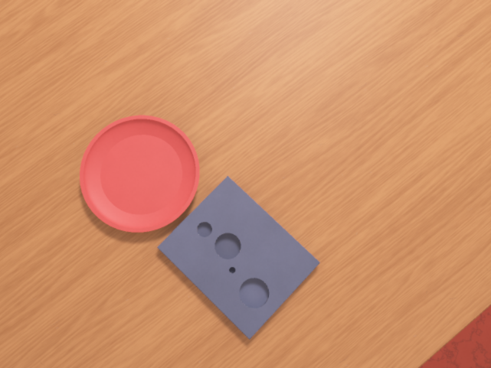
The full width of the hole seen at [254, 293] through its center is 33 millimetres.
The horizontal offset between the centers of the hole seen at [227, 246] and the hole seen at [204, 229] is 32 millimetres.
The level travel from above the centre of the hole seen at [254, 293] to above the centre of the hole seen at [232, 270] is 35 millimetres.
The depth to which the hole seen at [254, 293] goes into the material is 7 millimetres.
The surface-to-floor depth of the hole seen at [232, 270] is 5 millimetres.
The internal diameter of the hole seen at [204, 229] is 17 millimetres.
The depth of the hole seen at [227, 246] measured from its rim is 7 millimetres.
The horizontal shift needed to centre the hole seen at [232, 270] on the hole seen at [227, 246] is 27 millimetres.
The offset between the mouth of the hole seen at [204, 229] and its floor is 5 millimetres.
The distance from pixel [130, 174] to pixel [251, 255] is 169 millimetres.
